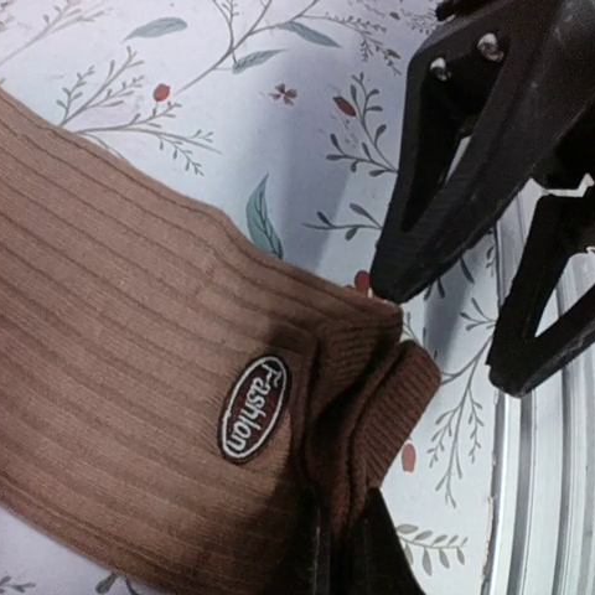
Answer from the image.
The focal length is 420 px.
Operator: Find: distance between gripper tips and the small oval label.
A) 6 cm
B) 1 cm
C) 2 cm
D) 3 cm
Robot: D)
